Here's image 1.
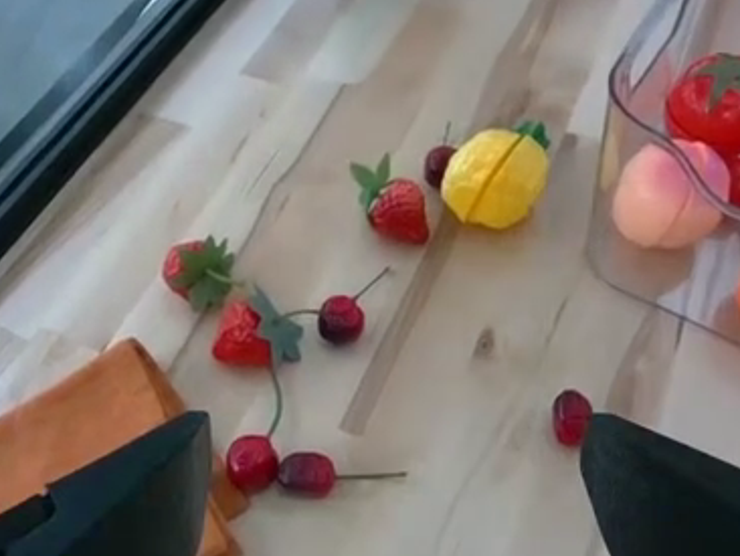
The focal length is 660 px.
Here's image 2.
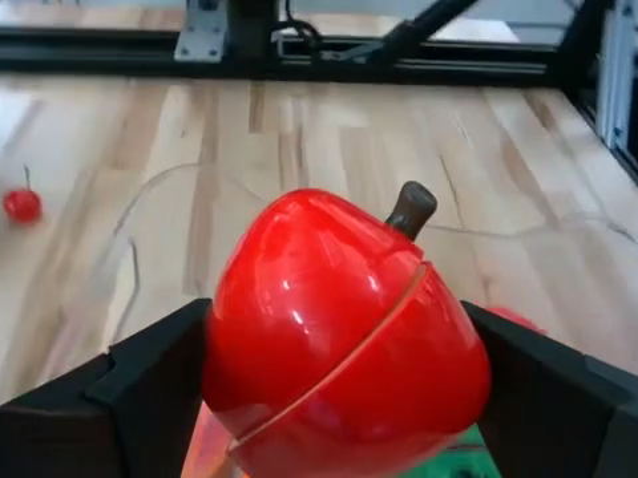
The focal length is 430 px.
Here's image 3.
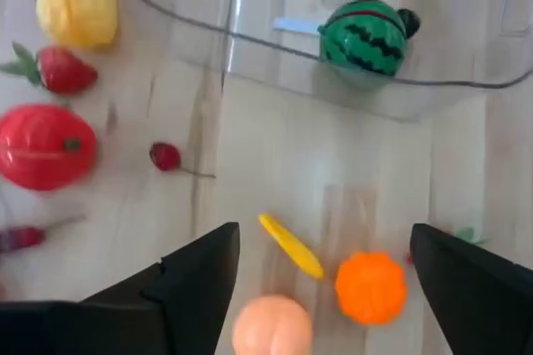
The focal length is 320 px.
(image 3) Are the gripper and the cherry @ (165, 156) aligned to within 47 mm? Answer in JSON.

{"answer": false}

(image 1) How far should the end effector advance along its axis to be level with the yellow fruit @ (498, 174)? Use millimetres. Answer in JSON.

{"answer_mm": 237}

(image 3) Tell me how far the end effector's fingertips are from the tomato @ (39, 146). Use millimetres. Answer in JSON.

{"answer_mm": 199}

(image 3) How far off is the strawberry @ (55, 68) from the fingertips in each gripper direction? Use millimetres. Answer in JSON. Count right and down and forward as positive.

{"right_mm": -185, "down_mm": -54, "forward_mm": 143}

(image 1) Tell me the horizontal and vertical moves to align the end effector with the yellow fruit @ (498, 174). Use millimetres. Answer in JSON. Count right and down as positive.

{"right_mm": 68, "down_mm": -15}

